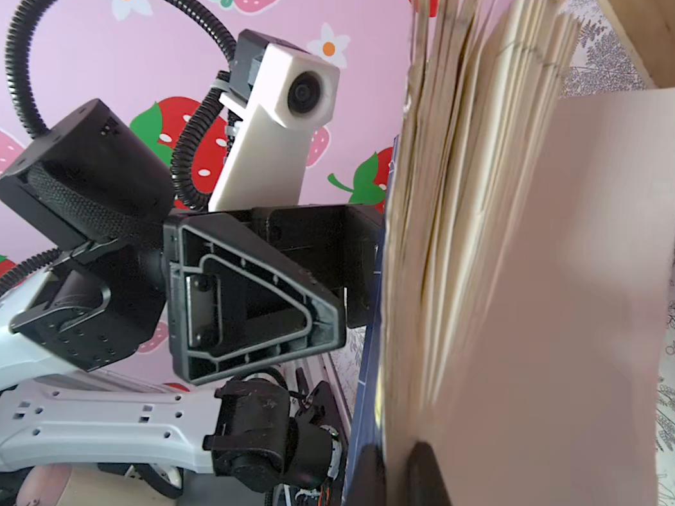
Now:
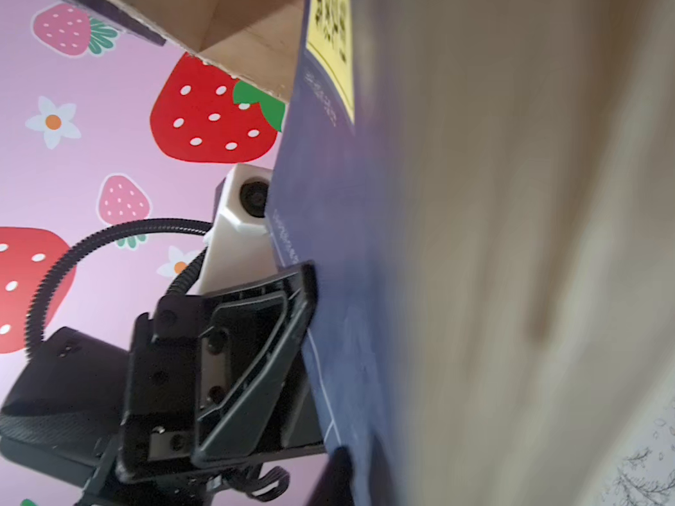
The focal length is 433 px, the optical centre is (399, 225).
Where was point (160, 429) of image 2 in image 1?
moved
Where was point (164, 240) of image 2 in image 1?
out of view
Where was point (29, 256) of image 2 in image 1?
out of view
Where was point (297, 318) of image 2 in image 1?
moved
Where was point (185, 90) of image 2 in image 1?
out of view
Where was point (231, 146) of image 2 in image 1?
out of view
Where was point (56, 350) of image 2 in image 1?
moved
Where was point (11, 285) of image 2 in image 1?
out of view
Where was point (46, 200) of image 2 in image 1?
out of view
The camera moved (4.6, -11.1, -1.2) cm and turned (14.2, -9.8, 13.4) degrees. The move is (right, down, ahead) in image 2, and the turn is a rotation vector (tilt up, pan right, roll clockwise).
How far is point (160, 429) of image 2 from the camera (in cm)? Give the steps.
Same point in image 1: it moved, so can't triangulate
Estimated depth ≈ 17.8 cm
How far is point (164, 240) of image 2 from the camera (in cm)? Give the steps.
Same point in image 1: out of view, so can't triangulate
Estimated depth ≈ 62.9 cm
